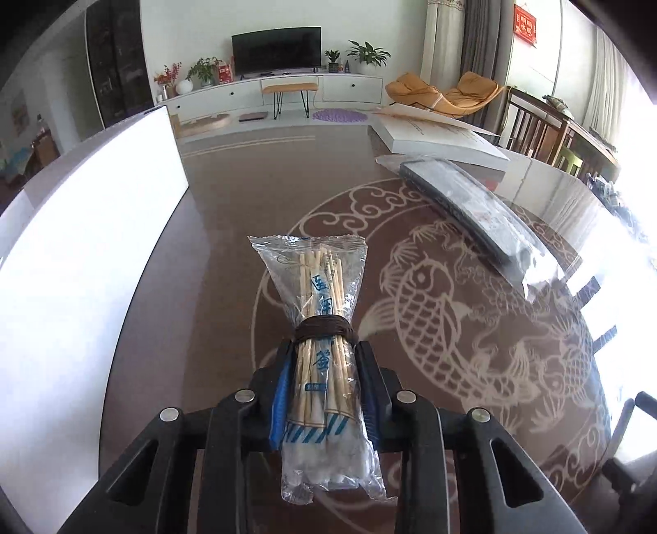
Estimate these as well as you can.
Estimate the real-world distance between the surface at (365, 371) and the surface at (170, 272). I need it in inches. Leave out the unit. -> 6.3
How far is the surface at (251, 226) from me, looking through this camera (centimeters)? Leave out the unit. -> 19.8
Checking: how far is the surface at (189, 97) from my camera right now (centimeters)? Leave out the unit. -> 177.9
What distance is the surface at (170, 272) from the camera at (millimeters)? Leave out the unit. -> 169
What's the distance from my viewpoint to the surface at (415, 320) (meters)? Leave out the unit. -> 0.145
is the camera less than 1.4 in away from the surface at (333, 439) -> no
